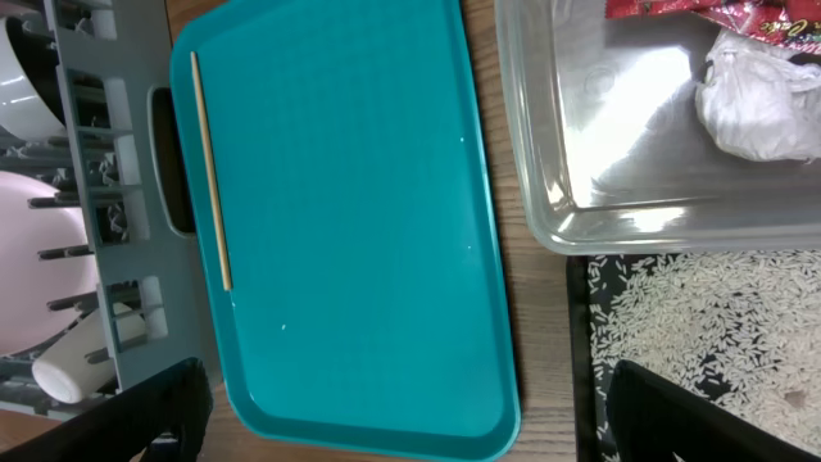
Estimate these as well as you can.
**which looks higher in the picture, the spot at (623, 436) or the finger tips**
The finger tips

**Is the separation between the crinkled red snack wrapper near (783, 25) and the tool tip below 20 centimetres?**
No

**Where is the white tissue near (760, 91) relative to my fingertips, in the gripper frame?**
Right by 17.5 centimetres; up by 4.8 centimetres; forward by 14.4 centimetres

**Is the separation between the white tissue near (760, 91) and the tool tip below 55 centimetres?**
Yes

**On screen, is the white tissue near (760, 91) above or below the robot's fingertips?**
Above

